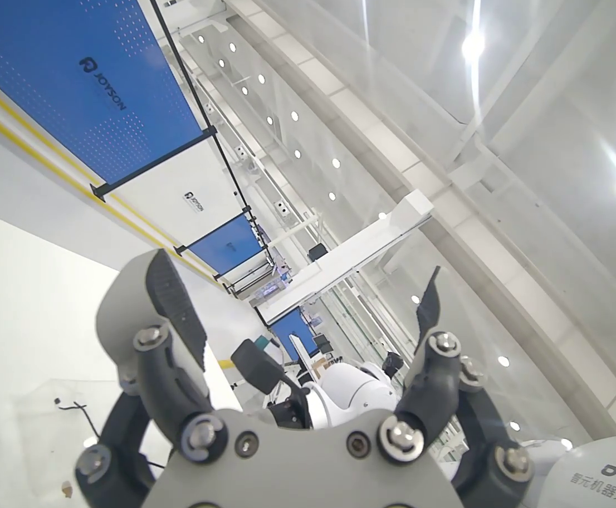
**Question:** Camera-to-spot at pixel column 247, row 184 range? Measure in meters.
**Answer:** 5.84

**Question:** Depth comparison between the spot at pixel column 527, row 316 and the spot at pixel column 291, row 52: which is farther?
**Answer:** spot at pixel column 291, row 52

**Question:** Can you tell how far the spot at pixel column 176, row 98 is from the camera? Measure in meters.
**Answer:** 1.94

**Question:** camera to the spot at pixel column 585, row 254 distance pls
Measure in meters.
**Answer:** 3.48

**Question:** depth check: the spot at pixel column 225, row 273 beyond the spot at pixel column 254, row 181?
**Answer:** no

